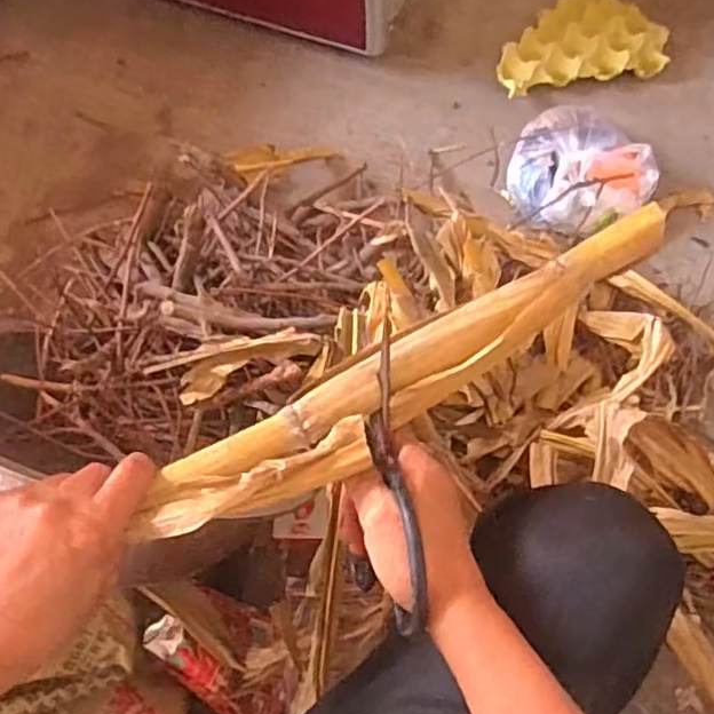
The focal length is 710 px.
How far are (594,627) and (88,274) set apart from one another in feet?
2.328

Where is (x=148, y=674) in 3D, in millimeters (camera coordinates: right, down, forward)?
(-216, 329, 716)

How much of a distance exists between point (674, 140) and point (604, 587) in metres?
0.902

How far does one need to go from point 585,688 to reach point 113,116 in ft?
3.377

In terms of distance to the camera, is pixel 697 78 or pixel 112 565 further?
pixel 697 78

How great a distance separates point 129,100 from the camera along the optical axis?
1111 mm

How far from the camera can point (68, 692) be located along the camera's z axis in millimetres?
638

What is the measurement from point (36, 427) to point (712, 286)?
0.870m

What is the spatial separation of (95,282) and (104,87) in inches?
16.51

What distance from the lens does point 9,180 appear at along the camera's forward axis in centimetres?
105.6

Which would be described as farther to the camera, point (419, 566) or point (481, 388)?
point (481, 388)

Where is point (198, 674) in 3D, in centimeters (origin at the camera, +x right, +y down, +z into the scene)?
(-15.9, 31.9, 69.2)

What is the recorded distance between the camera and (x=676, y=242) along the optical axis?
3.321ft

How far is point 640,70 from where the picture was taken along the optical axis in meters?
1.123

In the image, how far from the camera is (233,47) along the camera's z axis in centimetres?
115.5

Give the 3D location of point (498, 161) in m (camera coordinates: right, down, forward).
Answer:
(0.211, -0.288, 1.069)

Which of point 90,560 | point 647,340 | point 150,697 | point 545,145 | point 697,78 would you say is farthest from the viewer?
point 697,78

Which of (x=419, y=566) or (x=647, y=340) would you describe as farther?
(x=647, y=340)

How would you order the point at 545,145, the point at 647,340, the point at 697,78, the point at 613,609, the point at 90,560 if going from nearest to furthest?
the point at 90,560 < the point at 613,609 < the point at 647,340 < the point at 545,145 < the point at 697,78

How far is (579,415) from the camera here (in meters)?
0.773

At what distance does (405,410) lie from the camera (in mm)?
422

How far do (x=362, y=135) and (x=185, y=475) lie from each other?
81.1 cm

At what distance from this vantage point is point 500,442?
788 millimetres
